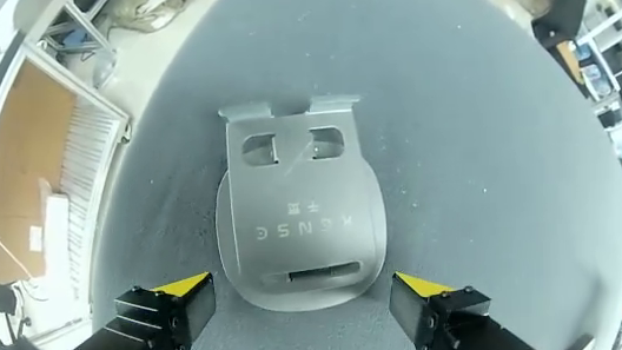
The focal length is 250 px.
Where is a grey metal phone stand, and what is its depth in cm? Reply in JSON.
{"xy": [297, 212], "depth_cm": 10.3}
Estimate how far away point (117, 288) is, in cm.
11.2
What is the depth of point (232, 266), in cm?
11.7
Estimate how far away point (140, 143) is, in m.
0.123
